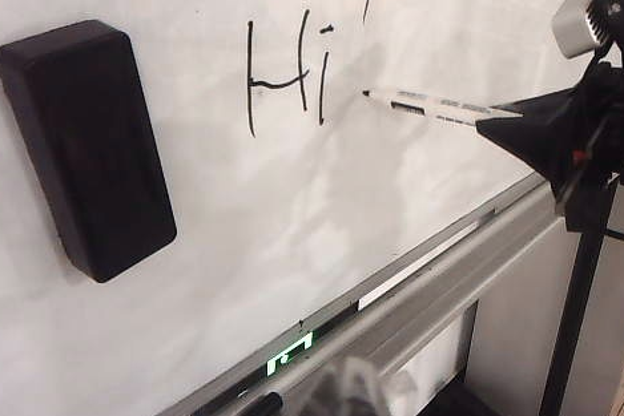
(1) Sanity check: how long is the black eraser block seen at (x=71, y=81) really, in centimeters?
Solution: 12.6cm
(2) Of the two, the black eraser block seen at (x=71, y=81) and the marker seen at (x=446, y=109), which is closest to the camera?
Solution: The black eraser block
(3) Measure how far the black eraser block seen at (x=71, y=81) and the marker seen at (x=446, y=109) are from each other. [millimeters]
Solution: 244mm
